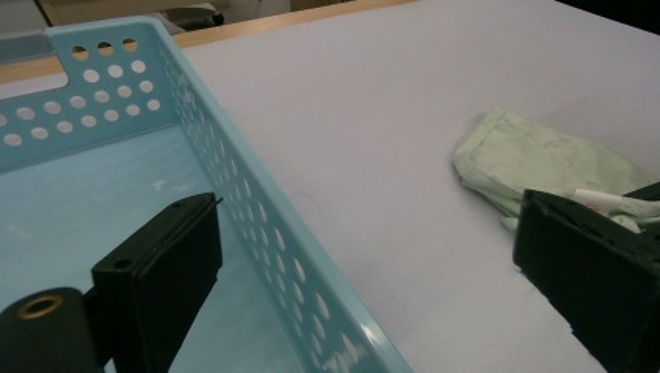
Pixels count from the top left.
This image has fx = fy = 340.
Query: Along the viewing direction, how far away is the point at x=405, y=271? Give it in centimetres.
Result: 19.6 cm
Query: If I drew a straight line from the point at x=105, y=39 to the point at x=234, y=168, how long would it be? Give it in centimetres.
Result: 15.4 cm
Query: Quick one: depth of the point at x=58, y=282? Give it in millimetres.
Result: 183 mm
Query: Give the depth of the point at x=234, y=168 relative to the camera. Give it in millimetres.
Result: 155 mm
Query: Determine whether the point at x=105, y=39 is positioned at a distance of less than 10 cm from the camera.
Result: no
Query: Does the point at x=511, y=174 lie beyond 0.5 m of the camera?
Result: no
